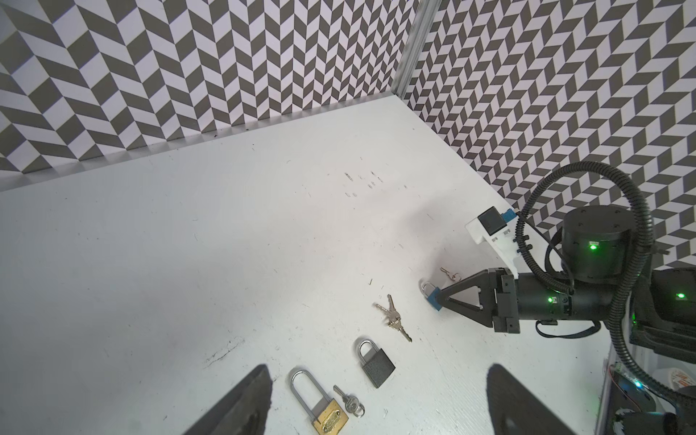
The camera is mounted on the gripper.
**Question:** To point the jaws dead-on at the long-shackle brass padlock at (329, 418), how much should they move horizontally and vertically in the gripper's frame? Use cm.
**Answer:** 4.8cm left, 18.2cm down

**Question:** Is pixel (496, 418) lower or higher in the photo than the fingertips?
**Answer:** lower

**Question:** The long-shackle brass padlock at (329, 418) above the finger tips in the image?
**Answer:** no

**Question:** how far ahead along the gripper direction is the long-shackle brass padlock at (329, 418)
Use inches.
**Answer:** 3.5in

